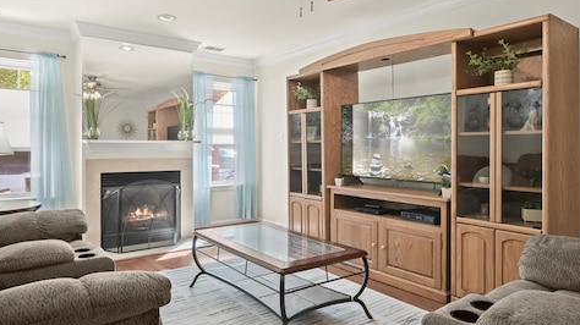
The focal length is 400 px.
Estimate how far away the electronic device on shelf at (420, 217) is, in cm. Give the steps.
Edge pixels: (400, 211), (440, 217)
Actual size ~ 35.1 cm
Size in the image = sqrt((440 - 400)**2 + (217 - 211)**2) = 40 px
Depth = focal length * actual size / size in the image = 400 * 35.1 / 40 = 351.0 cm
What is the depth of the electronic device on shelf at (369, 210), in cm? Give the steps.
Edge pixels: (356, 207), (386, 211)
Actual size ~ 30.0 cm
Size in the image = sqrt((386 - 356)**2 + (211 - 207)**2) = 30 px
Depth = focal length * actual size / size in the image = 400 * 30.0 / 30 = 400.0 cm
